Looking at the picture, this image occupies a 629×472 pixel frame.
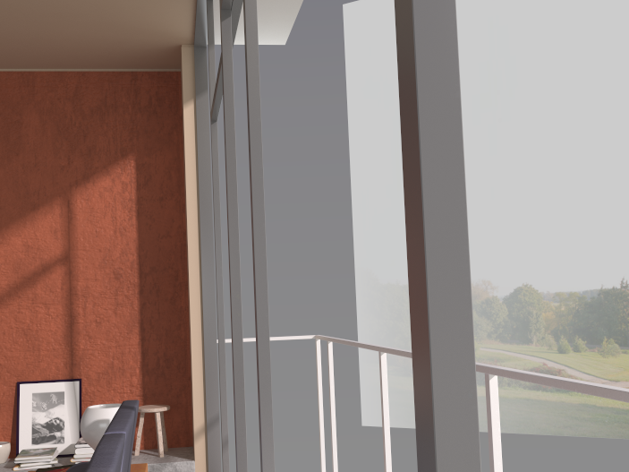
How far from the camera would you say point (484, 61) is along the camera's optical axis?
871 inches

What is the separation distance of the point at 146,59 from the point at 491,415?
4262mm

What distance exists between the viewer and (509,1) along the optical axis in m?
21.9

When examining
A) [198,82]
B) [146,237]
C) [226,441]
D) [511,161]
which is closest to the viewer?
[226,441]

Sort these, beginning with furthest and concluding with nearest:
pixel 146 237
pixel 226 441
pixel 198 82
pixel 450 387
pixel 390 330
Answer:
pixel 390 330 → pixel 146 237 → pixel 198 82 → pixel 226 441 → pixel 450 387

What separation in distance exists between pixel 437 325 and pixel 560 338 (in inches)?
834

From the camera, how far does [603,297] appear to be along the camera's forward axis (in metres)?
20.2

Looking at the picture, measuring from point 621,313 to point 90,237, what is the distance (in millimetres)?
17016

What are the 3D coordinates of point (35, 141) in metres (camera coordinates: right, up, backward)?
(-2.10, 0.71, -5.91)

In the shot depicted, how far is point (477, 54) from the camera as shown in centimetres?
2224

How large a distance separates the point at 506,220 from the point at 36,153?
1727 cm

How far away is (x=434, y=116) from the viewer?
2.07ft

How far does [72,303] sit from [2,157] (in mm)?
1207

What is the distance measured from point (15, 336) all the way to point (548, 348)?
17.4 m

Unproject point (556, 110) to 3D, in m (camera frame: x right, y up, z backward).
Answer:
(6.33, 3.27, -21.08)

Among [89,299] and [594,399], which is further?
[594,399]

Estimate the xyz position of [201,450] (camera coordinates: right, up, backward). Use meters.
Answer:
(-0.77, -1.46, -5.35)

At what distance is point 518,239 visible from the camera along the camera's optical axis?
70.2ft

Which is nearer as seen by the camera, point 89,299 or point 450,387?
point 450,387

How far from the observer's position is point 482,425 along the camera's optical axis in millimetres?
21572

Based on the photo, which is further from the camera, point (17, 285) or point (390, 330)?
point (390, 330)

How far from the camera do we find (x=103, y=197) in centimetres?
596

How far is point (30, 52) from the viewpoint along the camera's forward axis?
5580mm
